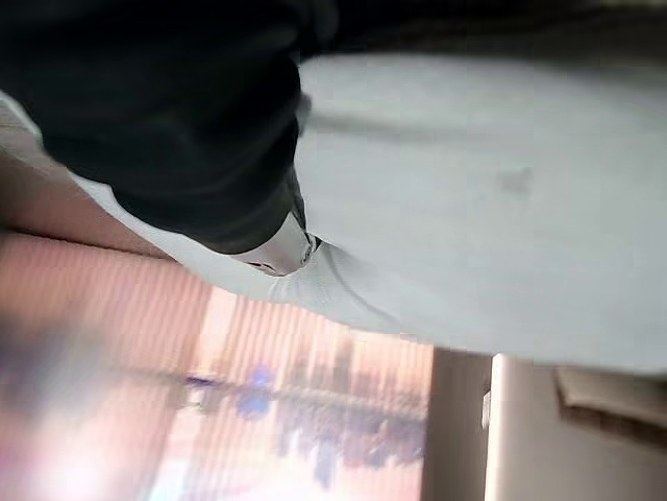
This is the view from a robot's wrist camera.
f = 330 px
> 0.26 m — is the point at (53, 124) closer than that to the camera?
Yes.
